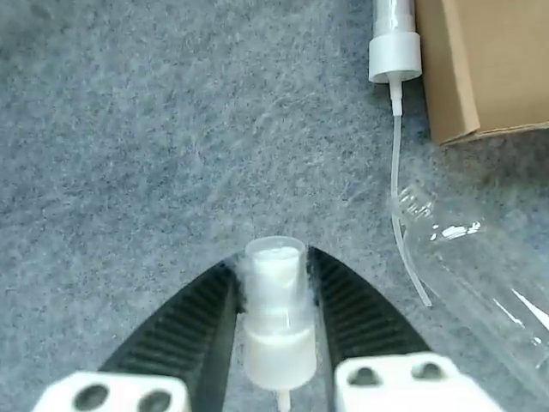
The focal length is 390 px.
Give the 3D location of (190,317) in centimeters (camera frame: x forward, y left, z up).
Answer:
(10.1, 2.1, -2.9)

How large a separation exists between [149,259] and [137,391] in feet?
0.444

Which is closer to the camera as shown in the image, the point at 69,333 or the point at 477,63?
the point at 477,63

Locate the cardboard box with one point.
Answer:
(489, 69)

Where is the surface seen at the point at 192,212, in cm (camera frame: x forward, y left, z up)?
(19.9, 4.1, -0.3)

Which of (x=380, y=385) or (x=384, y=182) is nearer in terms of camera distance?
(x=380, y=385)

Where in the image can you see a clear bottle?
(480, 275)

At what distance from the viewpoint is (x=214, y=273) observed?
0.121m

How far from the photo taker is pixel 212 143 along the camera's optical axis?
195 mm

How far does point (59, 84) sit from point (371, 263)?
18.4 cm

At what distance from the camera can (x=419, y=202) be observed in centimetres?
18.7

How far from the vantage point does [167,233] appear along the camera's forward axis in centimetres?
20.1

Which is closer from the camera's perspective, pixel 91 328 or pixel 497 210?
pixel 497 210

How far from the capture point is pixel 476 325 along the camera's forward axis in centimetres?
18.7

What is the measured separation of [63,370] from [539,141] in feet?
0.877

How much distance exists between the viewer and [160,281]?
0.203 meters

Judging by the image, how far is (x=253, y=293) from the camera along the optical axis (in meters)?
0.118

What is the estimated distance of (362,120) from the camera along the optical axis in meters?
0.187

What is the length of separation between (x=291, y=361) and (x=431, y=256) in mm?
101
